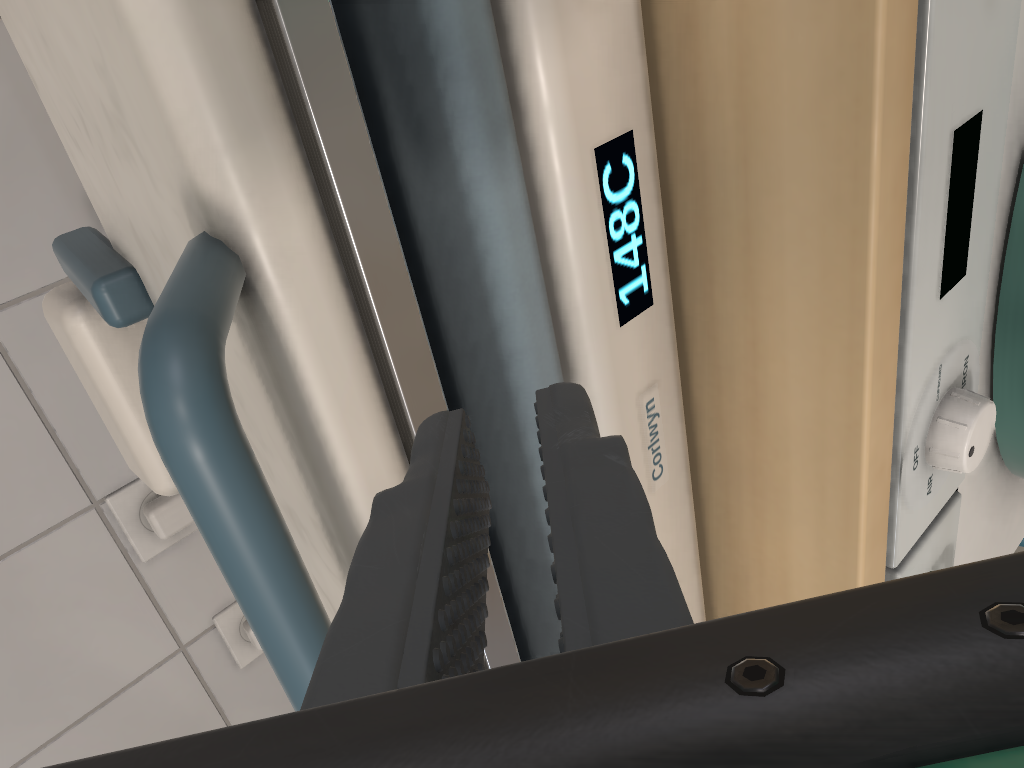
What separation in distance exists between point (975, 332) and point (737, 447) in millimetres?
148

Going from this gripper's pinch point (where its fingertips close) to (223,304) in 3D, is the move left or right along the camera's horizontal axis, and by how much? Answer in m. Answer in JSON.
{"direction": "left", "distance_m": 0.077}

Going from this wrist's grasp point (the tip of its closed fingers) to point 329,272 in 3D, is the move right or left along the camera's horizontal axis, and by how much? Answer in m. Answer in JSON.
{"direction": "left", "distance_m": 0.059}

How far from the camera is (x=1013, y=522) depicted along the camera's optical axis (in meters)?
0.629

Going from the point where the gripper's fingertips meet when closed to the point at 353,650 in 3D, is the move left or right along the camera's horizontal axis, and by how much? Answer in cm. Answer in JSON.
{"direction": "left", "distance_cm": 2.0}

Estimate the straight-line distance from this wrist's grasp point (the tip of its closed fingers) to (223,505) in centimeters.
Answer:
7.3

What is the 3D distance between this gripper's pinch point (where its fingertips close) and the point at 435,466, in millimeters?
37

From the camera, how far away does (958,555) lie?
54.0 centimetres

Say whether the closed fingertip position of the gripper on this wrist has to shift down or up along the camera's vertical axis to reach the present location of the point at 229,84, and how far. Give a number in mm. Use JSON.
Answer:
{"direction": "up", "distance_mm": 97}

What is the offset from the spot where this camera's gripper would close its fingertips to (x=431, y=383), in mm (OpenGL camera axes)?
(-30, 14, -109)

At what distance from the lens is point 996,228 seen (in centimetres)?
41.9

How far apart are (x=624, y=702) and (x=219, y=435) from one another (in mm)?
147

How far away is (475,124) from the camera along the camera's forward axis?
0.285 metres

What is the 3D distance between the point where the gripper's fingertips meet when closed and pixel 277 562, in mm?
74

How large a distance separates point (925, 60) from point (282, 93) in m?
0.239

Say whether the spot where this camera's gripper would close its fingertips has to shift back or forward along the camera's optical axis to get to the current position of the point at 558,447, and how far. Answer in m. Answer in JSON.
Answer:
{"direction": "back", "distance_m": 0.039}

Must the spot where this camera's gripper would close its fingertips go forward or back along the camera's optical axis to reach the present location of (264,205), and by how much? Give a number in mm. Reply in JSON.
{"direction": "forward", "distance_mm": 52}

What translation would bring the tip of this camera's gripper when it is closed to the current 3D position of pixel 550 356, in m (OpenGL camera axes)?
(0.016, 0.026, -0.157)

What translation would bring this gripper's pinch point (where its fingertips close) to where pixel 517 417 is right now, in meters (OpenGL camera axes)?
(0.002, -0.001, -0.167)

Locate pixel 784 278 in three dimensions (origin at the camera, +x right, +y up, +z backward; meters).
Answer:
(0.115, 0.044, -0.336)
